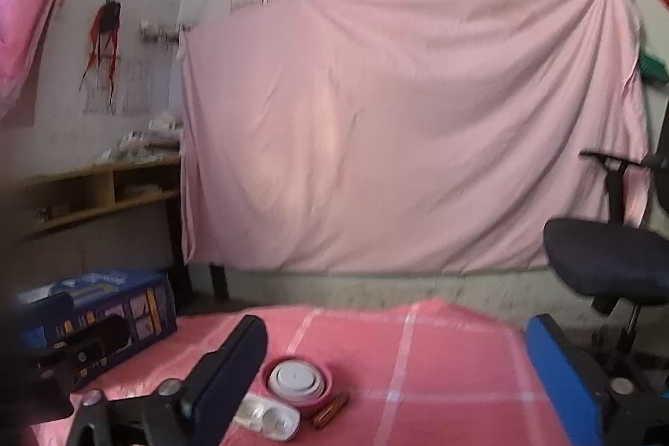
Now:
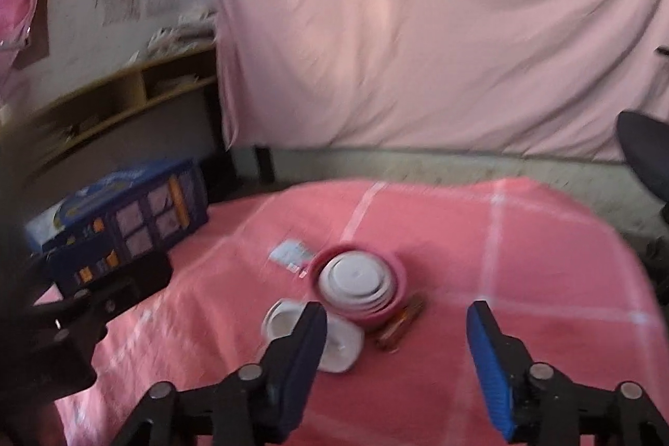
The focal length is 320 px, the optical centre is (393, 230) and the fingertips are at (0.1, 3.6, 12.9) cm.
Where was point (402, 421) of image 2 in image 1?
out of view
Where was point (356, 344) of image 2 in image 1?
[295, 421]
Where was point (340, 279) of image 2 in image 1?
[284, 378]
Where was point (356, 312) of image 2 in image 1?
[296, 401]
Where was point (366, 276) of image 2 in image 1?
[303, 377]
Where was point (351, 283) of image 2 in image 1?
[292, 381]
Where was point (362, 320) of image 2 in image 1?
[300, 406]
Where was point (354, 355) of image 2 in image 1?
[294, 429]
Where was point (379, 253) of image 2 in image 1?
[313, 362]
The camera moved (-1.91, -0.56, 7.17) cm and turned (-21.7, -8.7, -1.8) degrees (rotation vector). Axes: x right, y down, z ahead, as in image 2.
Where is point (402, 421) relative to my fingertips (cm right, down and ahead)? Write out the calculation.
Match in image 1: out of view, so can't triangulate
Estimated depth ≈ 12.1 cm
Right of the camera ≈ 0.4 cm
Down from the camera ≈ 8.3 cm
Offset = (right, down, depth) - fingertips = (0.4, 8.3, 12.1) - (0.1, 3.6, 12.9) = (0.3, 4.7, -0.8) cm
Is that point where the fingertips would close? no
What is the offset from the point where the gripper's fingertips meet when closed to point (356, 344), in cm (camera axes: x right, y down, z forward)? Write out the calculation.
Match in image 1: (295, 421)
Lens distortion: too large to triangulate
Estimated depth ≈ 14.5 cm
Right of the camera ≈ -1.8 cm
Down from the camera ≈ 5.4 cm
Offset = (right, down, depth) - fingertips = (-1.8, 5.4, 14.5) - (0.1, 3.6, 12.9) = (-1.9, 1.8, 1.6) cm
Is that point where the fingertips would close? no
